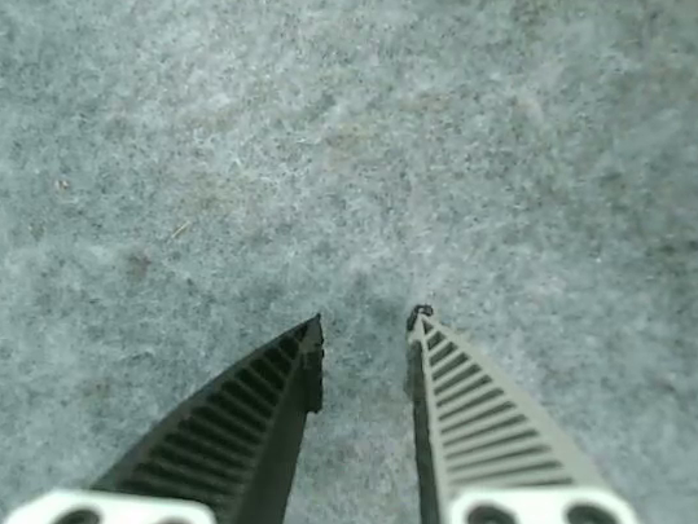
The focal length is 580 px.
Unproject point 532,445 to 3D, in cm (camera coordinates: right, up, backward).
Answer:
(2.4, -2.4, -7.8)

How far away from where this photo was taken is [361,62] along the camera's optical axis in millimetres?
132

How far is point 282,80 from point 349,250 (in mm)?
42

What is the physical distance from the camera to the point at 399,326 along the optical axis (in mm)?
128

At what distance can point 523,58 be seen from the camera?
129mm

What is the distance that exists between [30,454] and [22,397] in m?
0.013

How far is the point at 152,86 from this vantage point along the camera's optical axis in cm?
13.7

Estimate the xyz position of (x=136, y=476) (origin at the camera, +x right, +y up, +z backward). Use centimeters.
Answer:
(-3.0, -3.0, -8.2)

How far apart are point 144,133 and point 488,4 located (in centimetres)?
8.4

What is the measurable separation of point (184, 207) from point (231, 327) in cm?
3.0

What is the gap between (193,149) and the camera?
135 millimetres

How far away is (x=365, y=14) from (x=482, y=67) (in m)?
0.029

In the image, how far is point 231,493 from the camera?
8.3cm

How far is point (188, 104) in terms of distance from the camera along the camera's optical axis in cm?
13.6

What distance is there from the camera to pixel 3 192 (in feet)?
0.455

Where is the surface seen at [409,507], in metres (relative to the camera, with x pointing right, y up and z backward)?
(0.013, -0.052, -0.127)

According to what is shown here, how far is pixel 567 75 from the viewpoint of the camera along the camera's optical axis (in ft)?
0.418

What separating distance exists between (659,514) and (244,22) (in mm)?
139
